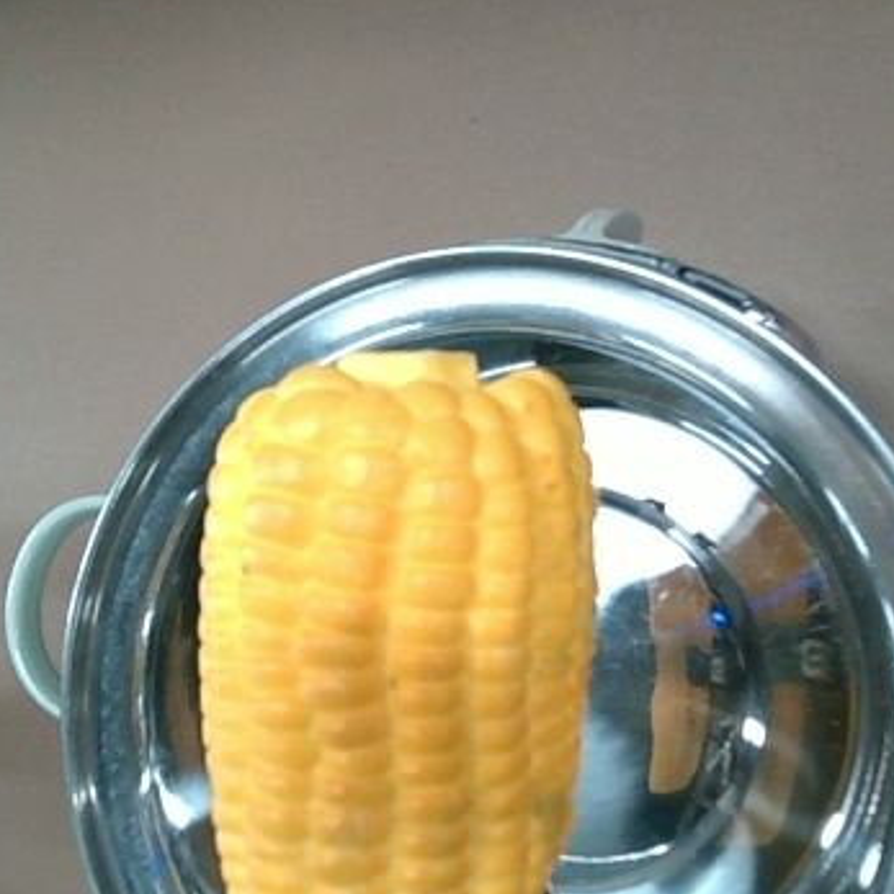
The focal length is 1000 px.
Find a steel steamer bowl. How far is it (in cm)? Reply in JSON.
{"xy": [787, 606], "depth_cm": 29.4}
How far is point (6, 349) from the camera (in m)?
0.467
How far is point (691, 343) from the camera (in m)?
0.233
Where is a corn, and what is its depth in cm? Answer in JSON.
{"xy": [398, 562], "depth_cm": 10.6}
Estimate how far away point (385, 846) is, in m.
0.111
